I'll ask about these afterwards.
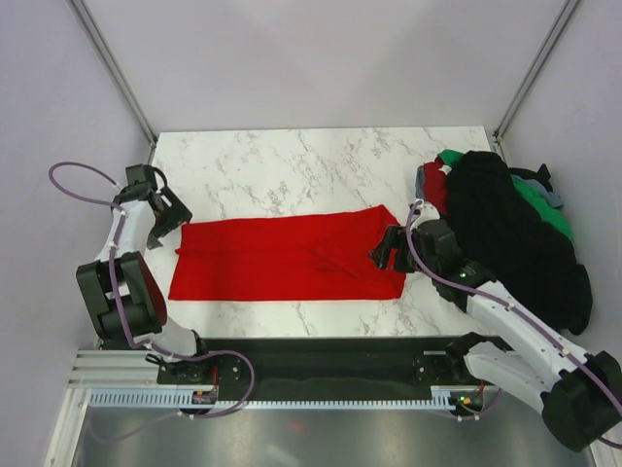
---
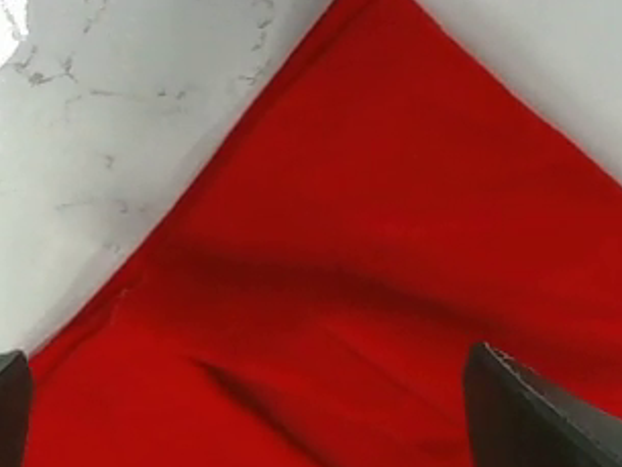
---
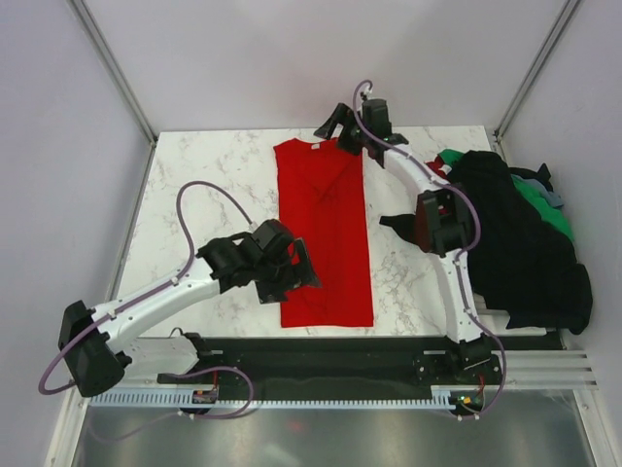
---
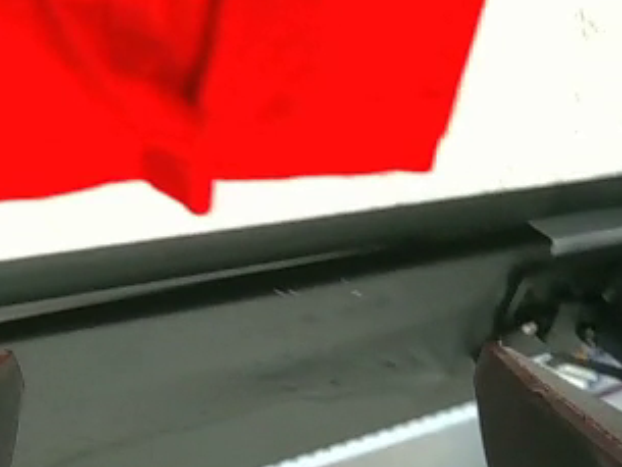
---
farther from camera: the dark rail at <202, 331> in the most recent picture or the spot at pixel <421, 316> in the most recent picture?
the spot at pixel <421, 316> in the most recent picture
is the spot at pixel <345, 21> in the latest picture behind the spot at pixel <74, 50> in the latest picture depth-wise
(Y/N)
Y
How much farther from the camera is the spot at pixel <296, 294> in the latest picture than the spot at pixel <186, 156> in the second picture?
138 mm
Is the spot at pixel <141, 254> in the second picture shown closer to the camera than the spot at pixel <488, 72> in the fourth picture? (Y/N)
Y
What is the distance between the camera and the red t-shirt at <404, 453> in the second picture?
262 mm
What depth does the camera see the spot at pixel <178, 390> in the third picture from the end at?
238 mm
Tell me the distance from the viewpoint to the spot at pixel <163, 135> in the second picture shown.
213 mm
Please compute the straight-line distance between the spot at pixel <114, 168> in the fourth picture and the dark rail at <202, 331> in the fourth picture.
99 mm
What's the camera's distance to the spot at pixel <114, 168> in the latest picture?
259 mm
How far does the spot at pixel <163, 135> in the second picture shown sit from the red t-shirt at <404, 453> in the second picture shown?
130 mm
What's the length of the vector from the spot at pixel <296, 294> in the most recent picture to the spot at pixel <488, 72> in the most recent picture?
125 mm
